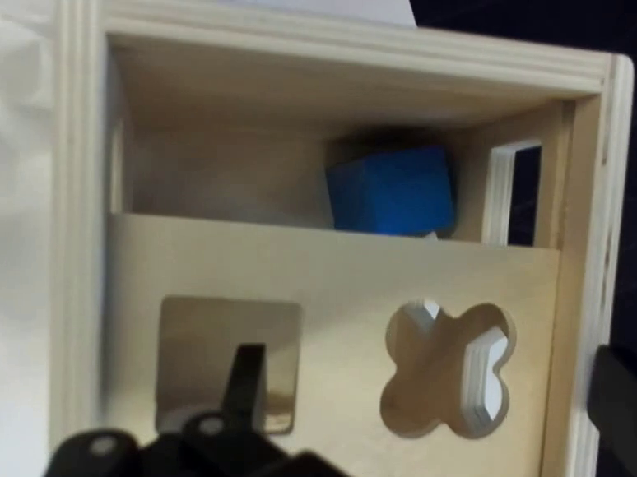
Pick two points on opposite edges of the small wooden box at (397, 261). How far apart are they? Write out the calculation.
Real size: about 13.8 cm
Endpoints: (55, 226), (612, 284)
Size in the image = sqrt((612 - 55)^2 + (284 - 226)^2) = 560 px
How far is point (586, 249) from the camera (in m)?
0.159
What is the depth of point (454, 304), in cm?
15.9
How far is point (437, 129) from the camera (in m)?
0.215
